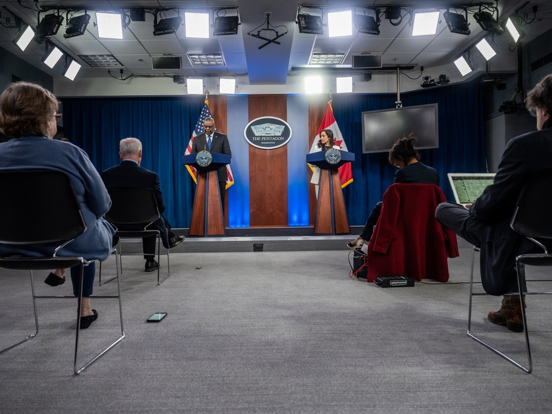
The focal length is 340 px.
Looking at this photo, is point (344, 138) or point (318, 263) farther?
point (344, 138)

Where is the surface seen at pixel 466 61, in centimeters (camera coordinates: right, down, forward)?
(334, -256, 601)

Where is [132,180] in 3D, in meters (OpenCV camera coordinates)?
(-1.21, -0.23, 2.82)

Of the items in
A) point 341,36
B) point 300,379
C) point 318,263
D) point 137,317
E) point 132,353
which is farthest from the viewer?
point 341,36

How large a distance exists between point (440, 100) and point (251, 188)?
4.27 metres

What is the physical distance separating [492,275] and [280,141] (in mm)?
5986

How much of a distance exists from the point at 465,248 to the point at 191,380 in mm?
4672

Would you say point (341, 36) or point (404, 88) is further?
point (404, 88)

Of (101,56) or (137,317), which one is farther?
(101,56)

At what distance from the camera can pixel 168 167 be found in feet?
23.6

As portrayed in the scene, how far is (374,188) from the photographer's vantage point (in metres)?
7.33

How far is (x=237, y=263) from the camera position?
3.80 metres

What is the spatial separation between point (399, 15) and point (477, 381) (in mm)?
4807

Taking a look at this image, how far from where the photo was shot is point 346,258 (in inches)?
158

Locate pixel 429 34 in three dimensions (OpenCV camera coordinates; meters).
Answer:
(2.17, -2.45, 4.85)

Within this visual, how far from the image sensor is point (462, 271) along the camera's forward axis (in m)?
3.27

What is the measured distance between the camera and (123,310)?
2.12 meters

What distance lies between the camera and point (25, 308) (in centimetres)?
218

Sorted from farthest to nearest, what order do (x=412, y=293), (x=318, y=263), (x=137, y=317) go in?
(x=318, y=263) → (x=412, y=293) → (x=137, y=317)

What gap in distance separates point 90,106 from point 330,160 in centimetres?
541

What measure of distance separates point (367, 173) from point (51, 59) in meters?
6.11

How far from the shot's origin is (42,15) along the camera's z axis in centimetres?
456

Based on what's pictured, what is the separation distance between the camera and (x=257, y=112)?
23.6 feet
